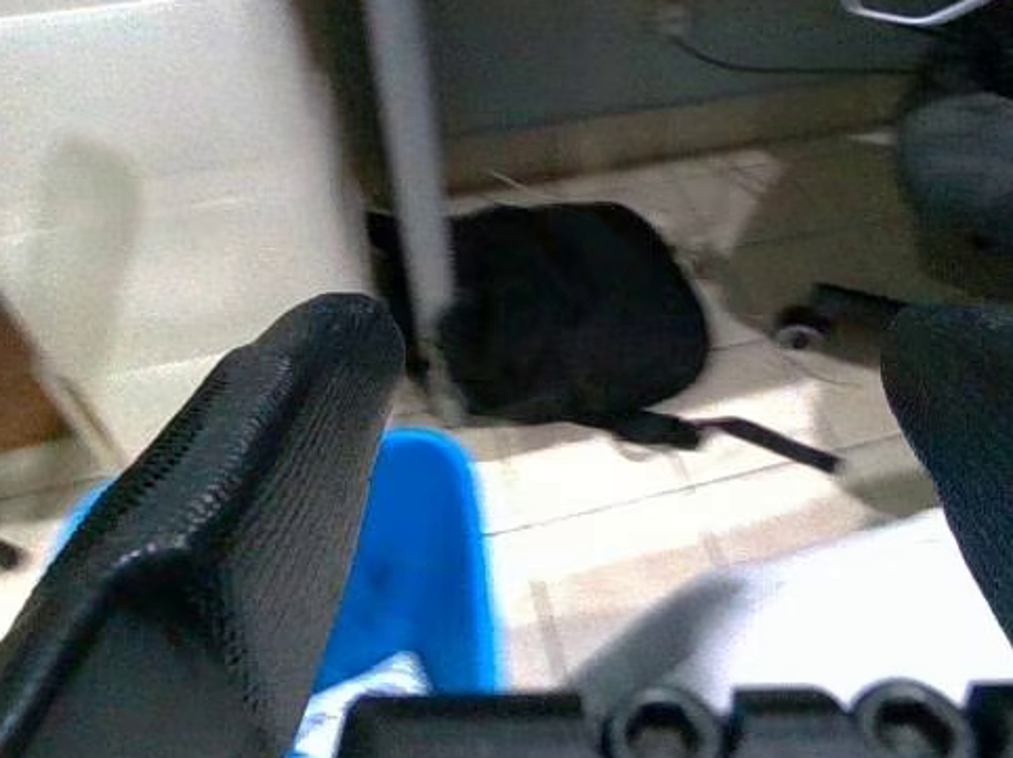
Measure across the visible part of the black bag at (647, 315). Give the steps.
Actual size ≈ 24.3 cm
Edges: (629, 440), (659, 239)
Size in pixels = √((659 − 629)² + (440 − 239)²) = 203 px
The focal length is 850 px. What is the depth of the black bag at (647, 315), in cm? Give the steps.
Distance = focal length × actual size / size in pixels = 850 × 24.3 / 203 = 101.7 cm
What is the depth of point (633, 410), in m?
0.95
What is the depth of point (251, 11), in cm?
60.2
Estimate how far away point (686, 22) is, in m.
1.18
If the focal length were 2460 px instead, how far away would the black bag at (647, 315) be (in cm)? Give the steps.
Distance = focal length × actual size / size in pixels = 2460 × 24.3 / 203 = 294.5 cm
